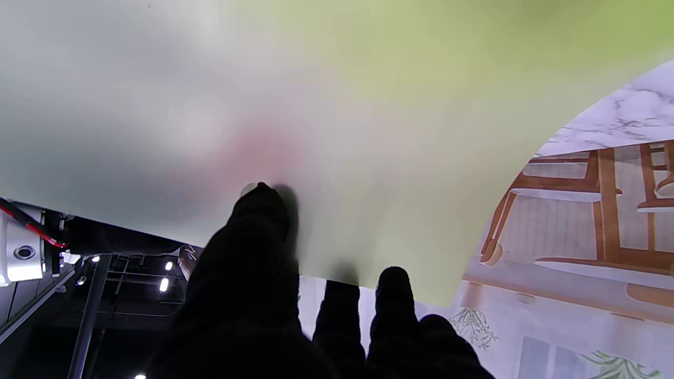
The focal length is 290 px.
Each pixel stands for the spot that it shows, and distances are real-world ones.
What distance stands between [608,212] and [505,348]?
0.268 metres

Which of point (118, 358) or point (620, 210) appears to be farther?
point (118, 358)

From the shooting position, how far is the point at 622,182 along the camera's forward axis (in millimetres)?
426

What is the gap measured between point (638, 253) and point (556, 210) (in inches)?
4.61

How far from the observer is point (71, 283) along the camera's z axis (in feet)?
14.936

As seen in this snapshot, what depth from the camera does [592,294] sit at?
422 mm

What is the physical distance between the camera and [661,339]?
1.171ft

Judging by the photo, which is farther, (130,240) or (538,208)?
(538,208)

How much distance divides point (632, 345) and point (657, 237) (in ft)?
0.506

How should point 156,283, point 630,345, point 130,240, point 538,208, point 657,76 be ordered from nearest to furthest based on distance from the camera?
point 657,76 → point 130,240 → point 630,345 → point 538,208 → point 156,283

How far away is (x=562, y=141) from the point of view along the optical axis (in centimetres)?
31.3

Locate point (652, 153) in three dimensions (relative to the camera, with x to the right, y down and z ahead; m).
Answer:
(0.458, -0.068, 0.401)

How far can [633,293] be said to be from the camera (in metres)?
0.392

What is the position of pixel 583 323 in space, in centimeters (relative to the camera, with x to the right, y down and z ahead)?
(37.1, 18.0, 41.7)

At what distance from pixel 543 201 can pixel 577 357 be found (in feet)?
0.800

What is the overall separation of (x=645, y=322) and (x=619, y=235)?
0.401ft

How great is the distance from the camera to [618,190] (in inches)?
16.92

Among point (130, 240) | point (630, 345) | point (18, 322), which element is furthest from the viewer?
point (18, 322)

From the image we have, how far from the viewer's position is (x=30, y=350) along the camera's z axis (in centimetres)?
363.0

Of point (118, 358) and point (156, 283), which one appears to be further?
point (156, 283)

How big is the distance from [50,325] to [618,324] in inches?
232.90

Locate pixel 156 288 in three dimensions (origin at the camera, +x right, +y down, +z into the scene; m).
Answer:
(-2.909, 1.444, 4.765)

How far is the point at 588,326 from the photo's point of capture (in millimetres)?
412
